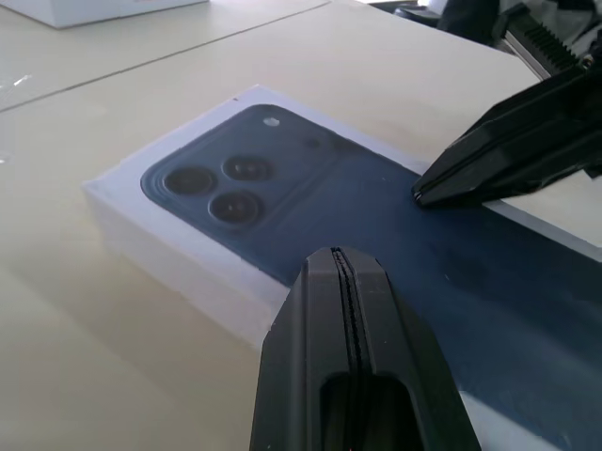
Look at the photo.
Please compute the straight-line distance between point [274, 316] and the lid at [310, 207]. 1.8 in
what depth is the lid at [310, 207] at 4.9 in
Distance of point [274, 316] from the lens? 3.5 in
